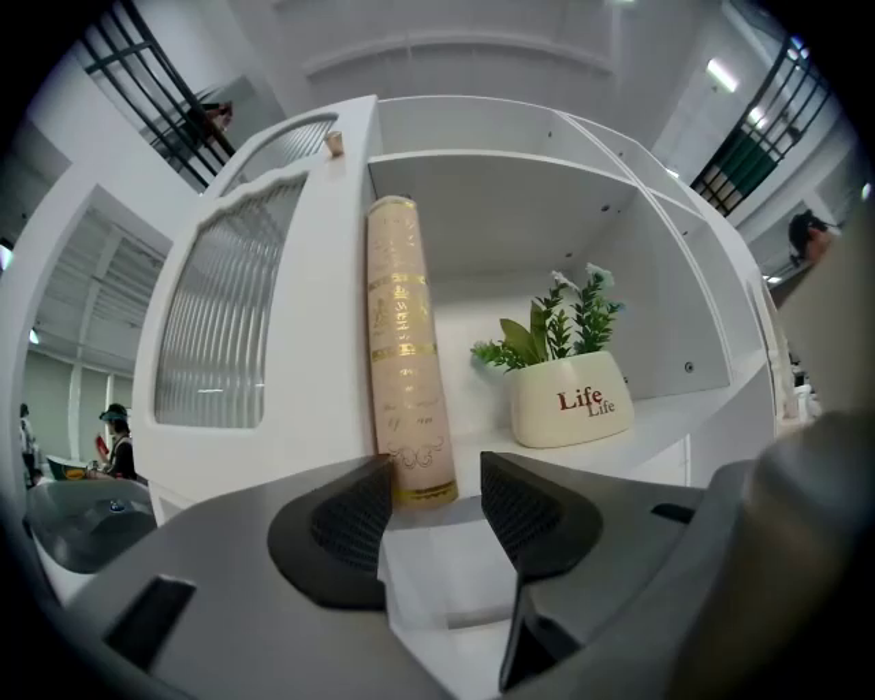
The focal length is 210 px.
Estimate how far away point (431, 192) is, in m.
0.22
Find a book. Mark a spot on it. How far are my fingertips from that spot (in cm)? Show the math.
Where the fingertips would meet: at (452, 447), depth ≈ 11.0 cm
Book: at (408, 369), depth ≈ 10.9 cm
Ahead = object depth − fingertip depth = 10.9 − 11.0 = -0.1 cm
Right of the fingertips ≈ -2.4 cm
Down from the fingertips ≈ -4.4 cm
Straight-line distance = √(ahead² + right² + down²) = √((-0.1)² + (-2.4)² + (-4.4)²) = 5.0 cm
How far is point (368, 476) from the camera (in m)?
0.07
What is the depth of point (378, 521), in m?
0.08
